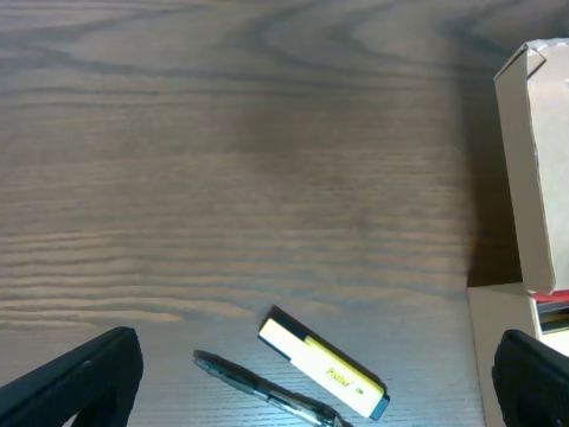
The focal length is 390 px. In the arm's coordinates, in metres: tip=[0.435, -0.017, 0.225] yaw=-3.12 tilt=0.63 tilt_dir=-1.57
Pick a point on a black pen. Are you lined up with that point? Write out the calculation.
Black pen: pixel (242, 383)
Where the gripper would land if lowered vertically: (308, 302)
Offset right in the image: about -0.052 m
Offset up in the image: about -0.064 m
Image right, in the arm's axes = (cos(yaw), sin(yaw)) = (cos(-3.12), sin(-3.12)) = (-1.000, -0.022)
Image up, in the arm's axes = (-sin(yaw), cos(yaw)) = (0.022, -1.000)
Move = offset right * image right + offset up * image up = -0.052 * (-1.000, -0.022) + (-0.064) * (0.022, -1.000) = (0.051, 0.065) m
Goal = tip + move = (0.435, -0.017) + (0.051, 0.065) = (0.486, 0.048) m
Length of the move = sqrt(0.051^2 + 0.065^2) = 0.083 m
Lined up (within 0.02 m)? 0.083 >= 0.02, so no
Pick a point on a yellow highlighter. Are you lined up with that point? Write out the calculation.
Yellow highlighter: pixel (283, 332)
Where the gripper would land if lowered vertically: (308, 302)
Offset right in the image: about -0.020 m
Offset up in the image: about -0.024 m
Image right, in the arm's axes = (cos(yaw), sin(yaw)) = (cos(-3.12), sin(-3.12)) = (-1.000, -0.022)
Image up, in the arm's axes = (-sin(yaw), cos(yaw)) = (0.022, -1.000)
Move = offset right * image right + offset up * image up = -0.020 * (-1.000, -0.022) + (-0.024) * (0.022, -1.000) = (0.019, 0.024) m
Goal = tip + move = (0.435, -0.017) + (0.019, 0.024) = (0.454, 0.007) m
Length of the move = sqrt(0.019^2 + 0.024^2) = 0.031 m
Lined up (within 0.02 m)? 0.031 >= 0.02, so no
